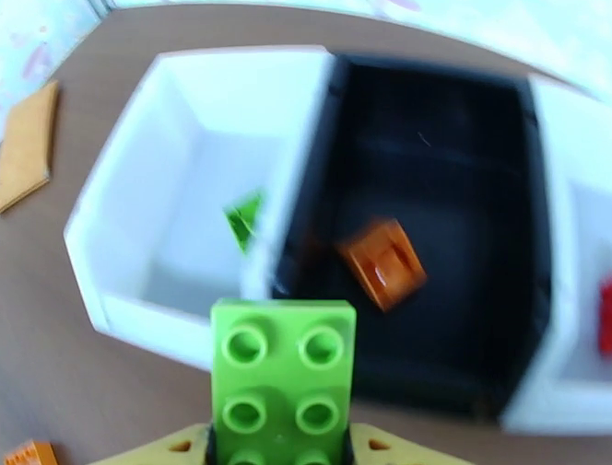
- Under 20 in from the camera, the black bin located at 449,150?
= Yes
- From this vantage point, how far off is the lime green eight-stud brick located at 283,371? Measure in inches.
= 3.0
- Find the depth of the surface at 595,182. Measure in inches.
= 8.4
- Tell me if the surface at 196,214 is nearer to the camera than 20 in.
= Yes
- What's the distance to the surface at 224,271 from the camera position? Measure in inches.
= 9.4
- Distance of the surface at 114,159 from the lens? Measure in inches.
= 7.8
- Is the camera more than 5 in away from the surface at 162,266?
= Yes
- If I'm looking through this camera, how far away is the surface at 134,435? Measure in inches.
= 8.0
